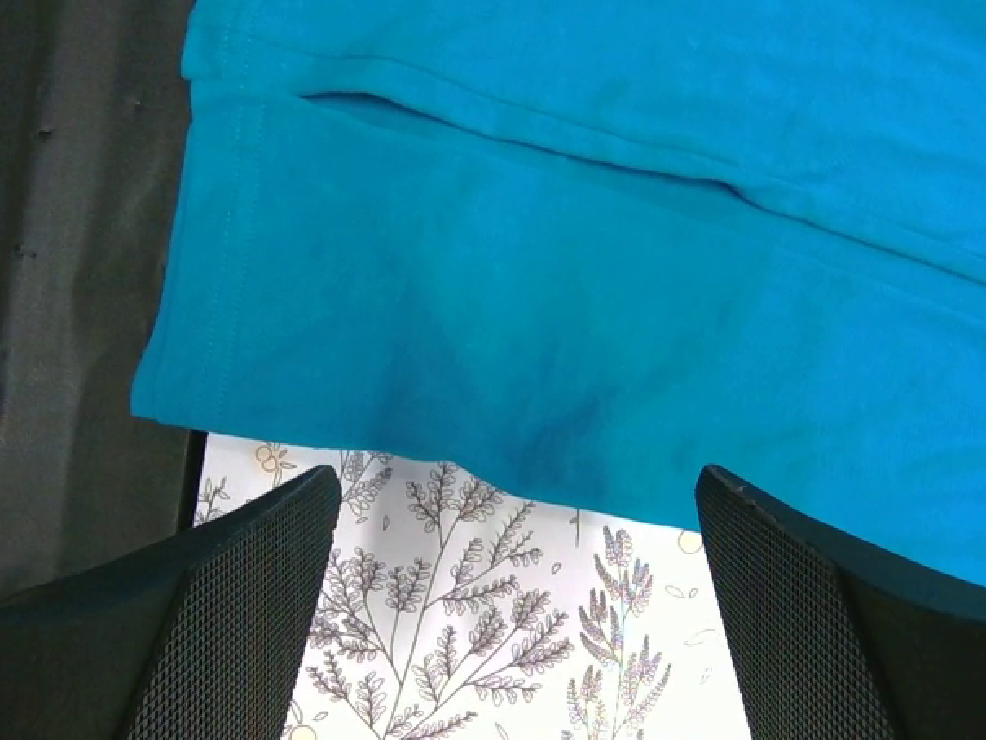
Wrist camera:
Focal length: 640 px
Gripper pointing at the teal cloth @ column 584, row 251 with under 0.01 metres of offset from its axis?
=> Nope
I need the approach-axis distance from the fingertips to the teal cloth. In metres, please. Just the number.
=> 0.096
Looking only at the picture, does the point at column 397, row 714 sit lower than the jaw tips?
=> Yep
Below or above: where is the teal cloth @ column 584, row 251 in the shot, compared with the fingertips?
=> Above
